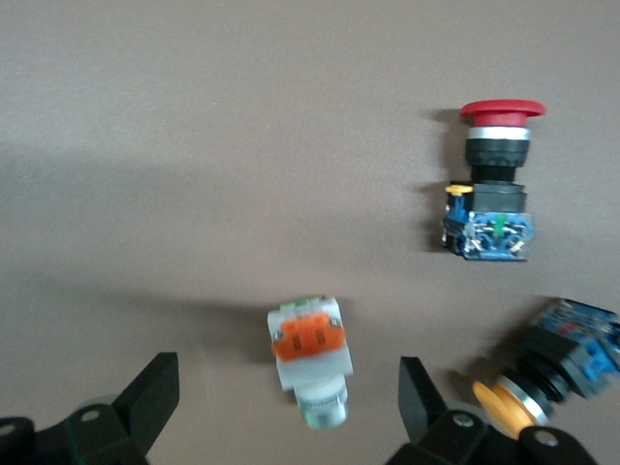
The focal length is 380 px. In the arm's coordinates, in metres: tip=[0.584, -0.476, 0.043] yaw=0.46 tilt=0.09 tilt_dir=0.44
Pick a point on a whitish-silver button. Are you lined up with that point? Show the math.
Whitish-silver button: at (311, 357)
Where the gripper would land: (288, 360)
Gap right in the picture ~ 0.012 m
Gap up in the picture ~ 0.001 m
Picture right, in the arm's axes = (cos(yaw), sin(yaw)) = (cos(0.46), sin(0.46)) = (0.896, 0.444)
Picture up, in the arm's axes = (-sin(yaw), cos(yaw)) = (-0.444, 0.896)
Move = gap right * picture right + gap up * picture up = 0.012 * (0.896, 0.444) + 0.001 * (-0.444, 0.896) = (0.010, 0.006) m
Target = tip + move = (0.584, -0.476) + (0.010, 0.006) = (0.594, -0.470) m
Distance to move = sqrt(0.010**2 + 0.006**2) = 0.012 m
Lined up (within 0.02 m)? 0.012 < 0.02, so yes
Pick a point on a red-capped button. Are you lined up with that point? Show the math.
Red-capped button: at (491, 183)
Where the gripper would land: (288, 360)
Gap right in the picture ~ 0.101 m
Gap up in the picture ~ 0.085 m
Picture right, in the arm's axes = (cos(yaw), sin(yaw)) = (cos(0.46), sin(0.46)) = (0.896, 0.444)
Picture up, in the arm's axes = (-sin(yaw), cos(yaw)) = (-0.444, 0.896)
Move = gap right * picture right + gap up * picture up = 0.101 * (0.896, 0.444) + 0.085 * (-0.444, 0.896) = (0.053, 0.121) m
Target = tip + move = (0.584, -0.476) + (0.053, 0.121) = (0.637, -0.355) m
Distance to move = sqrt(0.053**2 + 0.121**2) = 0.132 m
Lined up (within 0.02 m)? 0.132 >= 0.02, so no
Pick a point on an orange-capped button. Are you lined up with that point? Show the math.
Orange-capped button: at (543, 383)
Where the gripper would land: (288, 360)
Gap right in the picture ~ 0.133 m
Gap up in the picture ~ -0.019 m
Picture right, in the arm's axes = (cos(yaw), sin(yaw)) = (cos(0.46), sin(0.46)) = (0.896, 0.444)
Picture up, in the arm's axes = (-sin(yaw), cos(yaw)) = (-0.444, 0.896)
Move = gap right * picture right + gap up * picture up = 0.133 * (0.896, 0.444) + (-0.019) * (-0.444, 0.896) = (0.128, 0.042) m
Target = tip + move = (0.584, -0.476) + (0.128, 0.042) = (0.712, -0.434) m
Distance to move = sqrt(0.128**2 + 0.042**2) = 0.135 m
Lined up (within 0.02 m)? 0.135 >= 0.02, so no
